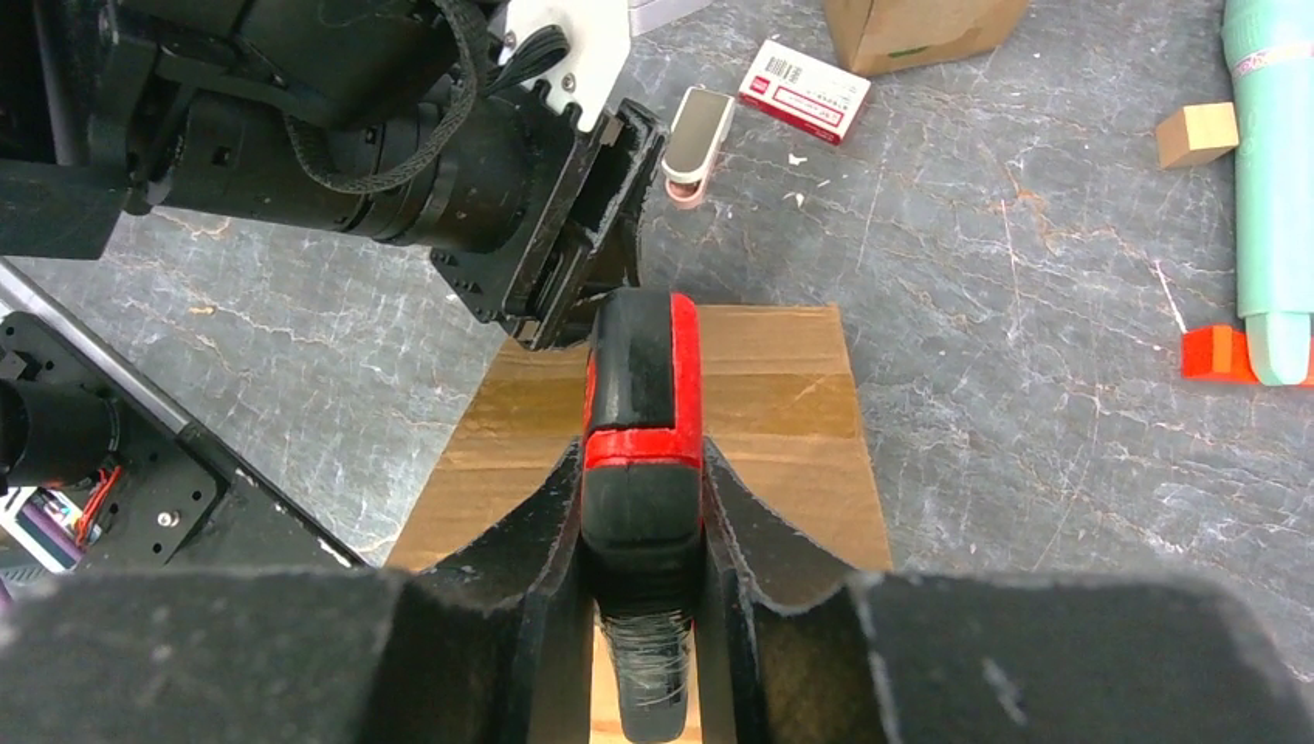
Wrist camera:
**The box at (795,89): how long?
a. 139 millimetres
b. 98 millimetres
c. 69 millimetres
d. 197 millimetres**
c

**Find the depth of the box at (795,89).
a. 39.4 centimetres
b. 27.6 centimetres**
a

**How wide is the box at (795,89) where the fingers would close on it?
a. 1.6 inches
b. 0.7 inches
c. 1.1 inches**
a

